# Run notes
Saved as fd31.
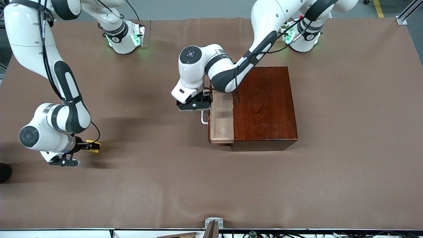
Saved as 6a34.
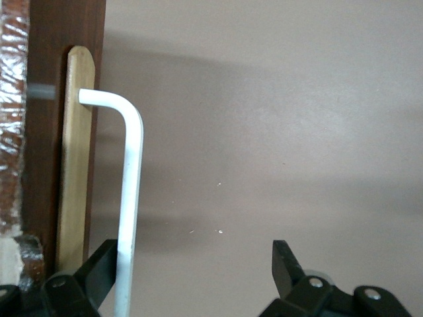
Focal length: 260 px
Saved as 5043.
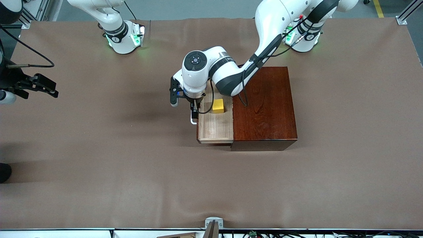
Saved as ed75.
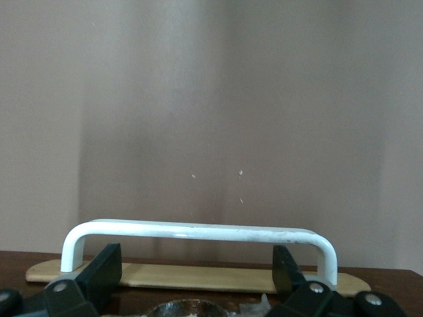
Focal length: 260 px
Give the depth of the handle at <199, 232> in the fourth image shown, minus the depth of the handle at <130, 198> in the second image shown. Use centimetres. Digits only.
2.4
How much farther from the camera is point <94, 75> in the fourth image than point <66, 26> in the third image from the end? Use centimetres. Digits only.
17.7
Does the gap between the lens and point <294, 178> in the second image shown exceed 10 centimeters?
yes
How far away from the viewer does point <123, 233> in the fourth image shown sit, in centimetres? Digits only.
15.4
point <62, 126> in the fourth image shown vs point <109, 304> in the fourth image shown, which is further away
point <62, 126> in the fourth image shown
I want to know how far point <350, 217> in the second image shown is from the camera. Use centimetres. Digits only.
30.3
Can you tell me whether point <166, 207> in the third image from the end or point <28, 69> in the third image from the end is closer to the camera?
point <28, 69> in the third image from the end
